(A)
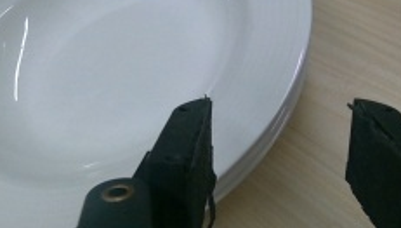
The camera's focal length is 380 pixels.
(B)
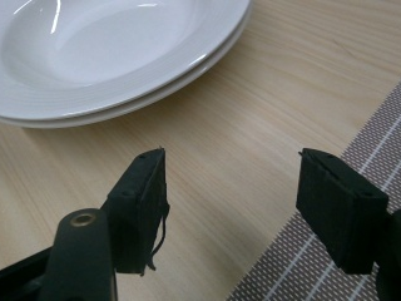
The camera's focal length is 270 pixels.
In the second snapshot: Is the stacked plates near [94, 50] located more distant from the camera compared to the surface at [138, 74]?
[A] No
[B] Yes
[B]
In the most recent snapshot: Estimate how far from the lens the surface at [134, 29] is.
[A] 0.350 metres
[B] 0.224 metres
[B]
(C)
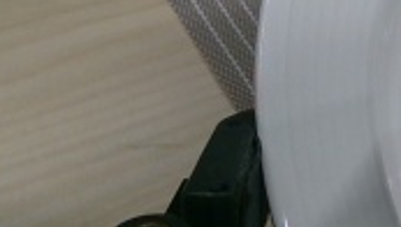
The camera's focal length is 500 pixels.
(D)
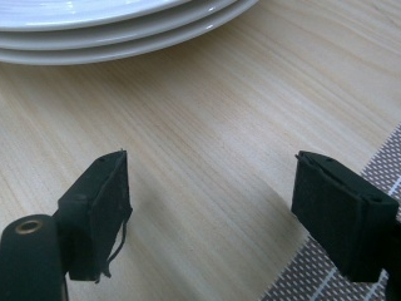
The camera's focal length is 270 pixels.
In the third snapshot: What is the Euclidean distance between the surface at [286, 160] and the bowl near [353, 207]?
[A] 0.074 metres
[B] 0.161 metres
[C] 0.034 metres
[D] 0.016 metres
[D]
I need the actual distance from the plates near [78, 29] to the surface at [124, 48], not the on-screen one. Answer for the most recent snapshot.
0.017 metres
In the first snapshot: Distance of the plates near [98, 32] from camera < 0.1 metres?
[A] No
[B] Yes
[A]
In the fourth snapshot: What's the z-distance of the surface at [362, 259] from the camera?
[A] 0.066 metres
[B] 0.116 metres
[A]
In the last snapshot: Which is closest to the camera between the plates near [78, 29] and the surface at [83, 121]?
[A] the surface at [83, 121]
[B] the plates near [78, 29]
[B]
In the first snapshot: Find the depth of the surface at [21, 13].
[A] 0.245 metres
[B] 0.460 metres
[A]
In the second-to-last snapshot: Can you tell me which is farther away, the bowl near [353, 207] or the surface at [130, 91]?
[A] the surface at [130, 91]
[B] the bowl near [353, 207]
[A]
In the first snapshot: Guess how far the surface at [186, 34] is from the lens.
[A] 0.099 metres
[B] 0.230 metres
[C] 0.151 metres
[B]
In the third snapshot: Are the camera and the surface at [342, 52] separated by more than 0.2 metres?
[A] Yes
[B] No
[B]
